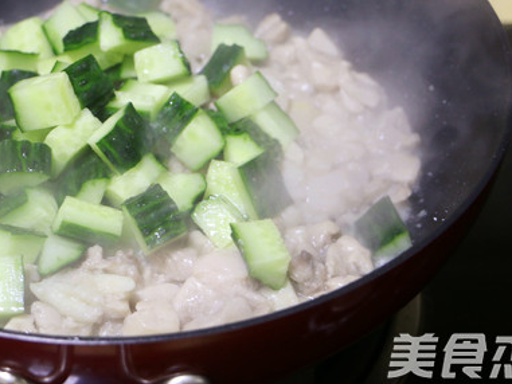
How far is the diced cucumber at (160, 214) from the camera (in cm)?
48.3
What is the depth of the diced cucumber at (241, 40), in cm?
57.5
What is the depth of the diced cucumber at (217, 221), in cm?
49.7
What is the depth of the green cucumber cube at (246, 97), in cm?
53.3
